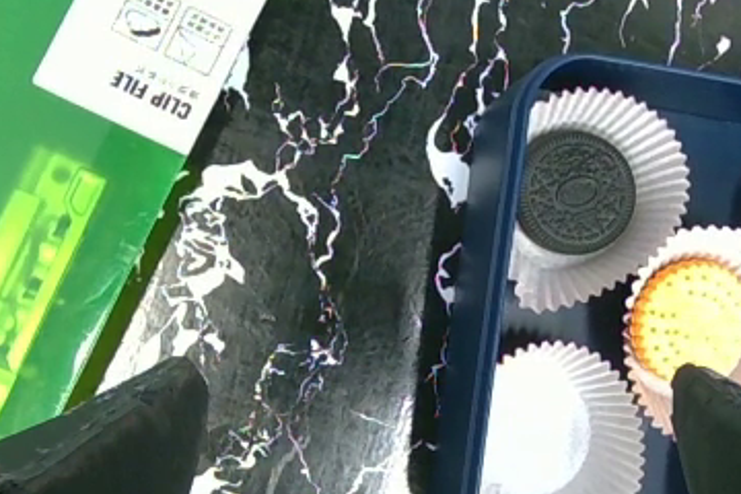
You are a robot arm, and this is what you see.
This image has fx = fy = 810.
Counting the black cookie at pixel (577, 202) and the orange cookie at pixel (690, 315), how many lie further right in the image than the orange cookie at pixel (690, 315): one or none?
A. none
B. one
A
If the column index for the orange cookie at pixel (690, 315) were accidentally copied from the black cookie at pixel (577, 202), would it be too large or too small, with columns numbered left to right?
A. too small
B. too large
A
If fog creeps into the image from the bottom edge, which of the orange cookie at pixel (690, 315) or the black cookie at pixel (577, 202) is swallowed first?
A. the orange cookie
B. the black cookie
A
